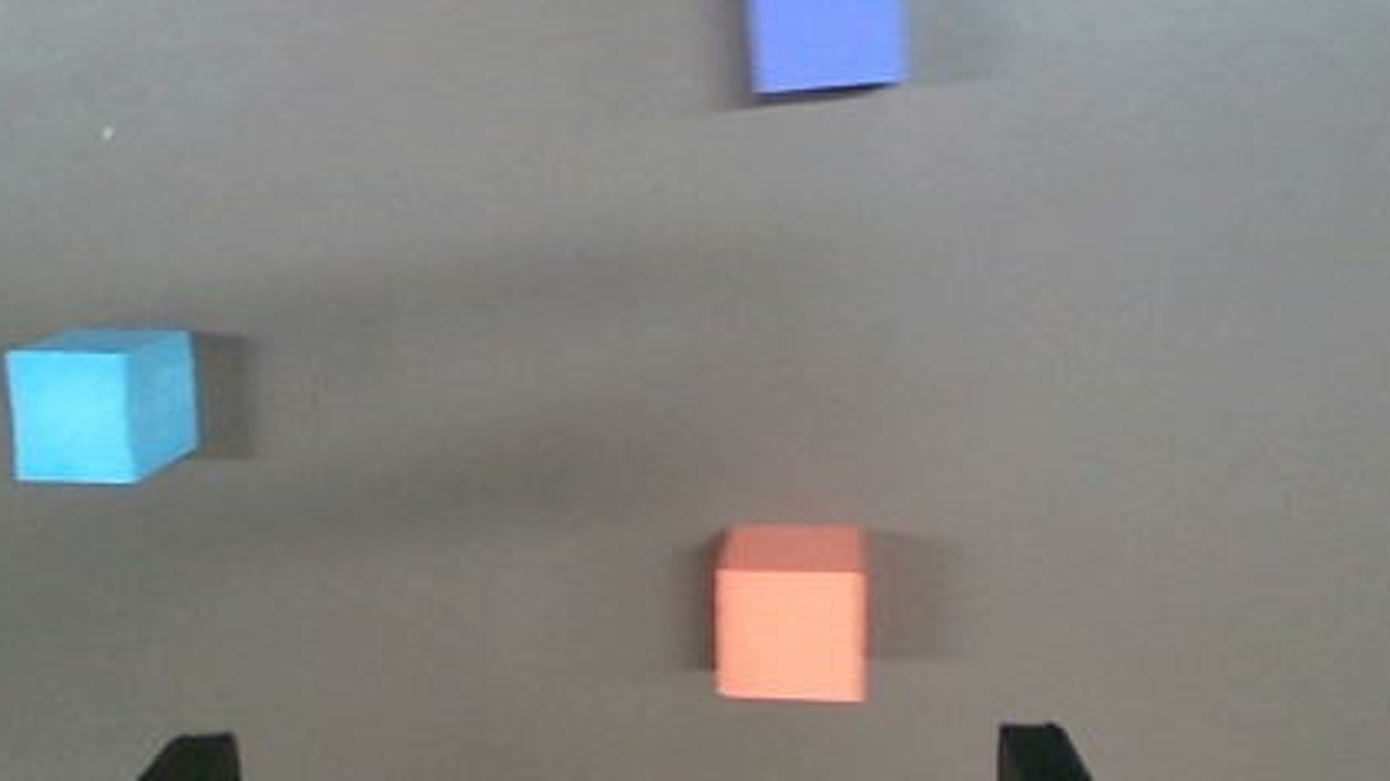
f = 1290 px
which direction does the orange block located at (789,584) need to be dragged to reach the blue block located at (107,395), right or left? left
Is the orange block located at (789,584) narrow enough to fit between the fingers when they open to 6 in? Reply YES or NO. YES.
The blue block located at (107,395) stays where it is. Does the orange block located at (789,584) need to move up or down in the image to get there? up
